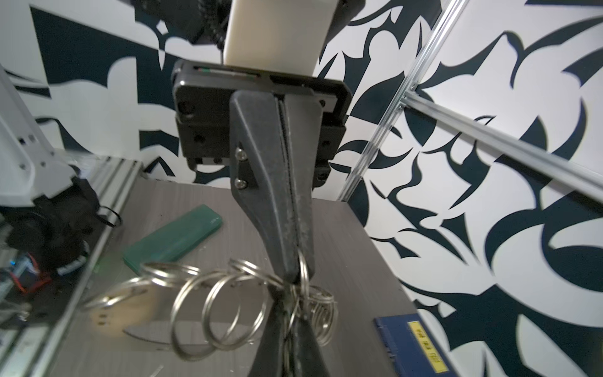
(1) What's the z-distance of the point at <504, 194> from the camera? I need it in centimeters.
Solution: 45.4 centimeters.
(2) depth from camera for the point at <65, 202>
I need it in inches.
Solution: 11.3 inches.
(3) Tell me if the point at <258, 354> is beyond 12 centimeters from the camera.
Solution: No.
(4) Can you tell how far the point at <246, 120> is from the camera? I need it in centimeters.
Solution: 9.4 centimeters.
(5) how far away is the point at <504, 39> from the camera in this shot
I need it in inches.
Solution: 18.9 inches.
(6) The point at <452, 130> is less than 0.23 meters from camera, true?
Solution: No.
